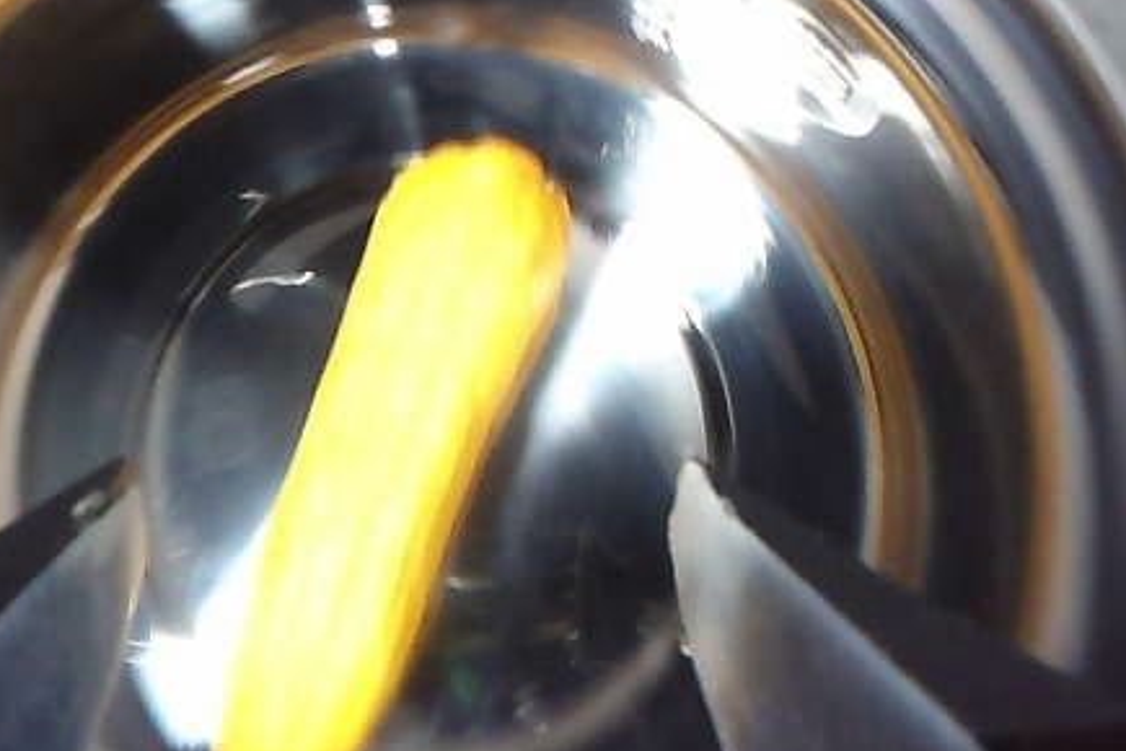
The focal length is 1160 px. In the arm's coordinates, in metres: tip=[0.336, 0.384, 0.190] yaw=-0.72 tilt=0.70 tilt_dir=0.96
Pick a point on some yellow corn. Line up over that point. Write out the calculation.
Yellow corn: pixel (441, 296)
Where the gripper would land: (446, 551)
Gap right in the picture: about 0.000 m
Gap up in the picture: about 0.045 m
Picture right, in the arm's axes = (cos(yaw), sin(yaw)) = (cos(-0.72), sin(-0.72)) = (0.752, -0.659)
Picture up, in the arm's axes = (-sin(yaw), cos(yaw)) = (0.659, 0.752)
Move = gap right * picture right + gap up * picture up = 0.000 * (0.752, -0.659) + 0.045 * (0.659, 0.752) = (0.030, 0.034) m
Goal = tip + move = (0.336, 0.384) + (0.030, 0.034) = (0.366, 0.418) m
Distance to move = sqrt(0.030^2 + 0.034^2) = 0.045 m
Lined up already (within 0.02 m)? 0.045 >= 0.02, so no
